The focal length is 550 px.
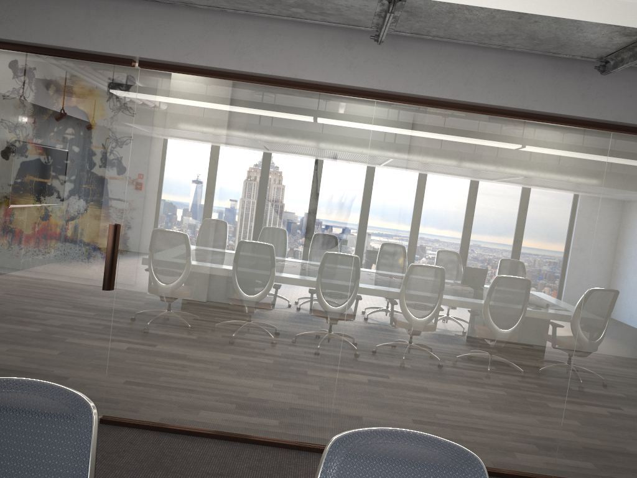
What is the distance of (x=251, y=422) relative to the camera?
3758 millimetres

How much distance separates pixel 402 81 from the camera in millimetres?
3464

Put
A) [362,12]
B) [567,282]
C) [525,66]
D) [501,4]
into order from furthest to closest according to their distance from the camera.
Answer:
[567,282] > [525,66] > [362,12] > [501,4]

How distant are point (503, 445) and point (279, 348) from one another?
1.66 meters

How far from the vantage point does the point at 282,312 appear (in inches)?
146

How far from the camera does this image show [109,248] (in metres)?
3.63

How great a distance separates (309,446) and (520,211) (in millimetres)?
2115

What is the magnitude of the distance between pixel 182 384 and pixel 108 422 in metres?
0.56

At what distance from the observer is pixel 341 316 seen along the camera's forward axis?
12.1 feet

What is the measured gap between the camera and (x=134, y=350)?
3.73m

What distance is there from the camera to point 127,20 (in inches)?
136

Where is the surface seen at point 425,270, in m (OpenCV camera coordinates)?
(0.71, 0.21, 3.67)

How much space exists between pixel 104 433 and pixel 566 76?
375 cm

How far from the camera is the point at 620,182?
142 inches

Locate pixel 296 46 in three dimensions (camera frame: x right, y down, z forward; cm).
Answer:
(-14, -120, 345)

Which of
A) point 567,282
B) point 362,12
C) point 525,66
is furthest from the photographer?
point 567,282

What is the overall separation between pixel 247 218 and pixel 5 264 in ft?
5.43

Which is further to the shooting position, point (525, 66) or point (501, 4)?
point (525, 66)

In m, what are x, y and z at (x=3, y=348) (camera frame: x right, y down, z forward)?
(-2.13, 0.74, 3.74)

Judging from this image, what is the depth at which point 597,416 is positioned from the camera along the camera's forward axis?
3733 millimetres

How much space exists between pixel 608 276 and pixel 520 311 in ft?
2.03

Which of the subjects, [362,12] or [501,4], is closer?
[501,4]

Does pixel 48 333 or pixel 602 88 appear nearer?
pixel 602 88
